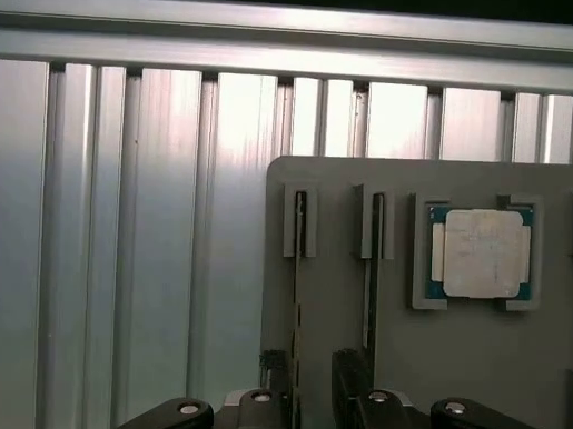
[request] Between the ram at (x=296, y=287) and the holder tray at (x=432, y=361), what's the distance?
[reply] 8.5 cm
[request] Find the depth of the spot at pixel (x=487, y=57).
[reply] 23.7 cm
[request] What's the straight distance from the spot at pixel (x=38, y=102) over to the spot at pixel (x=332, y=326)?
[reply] 19.3 cm
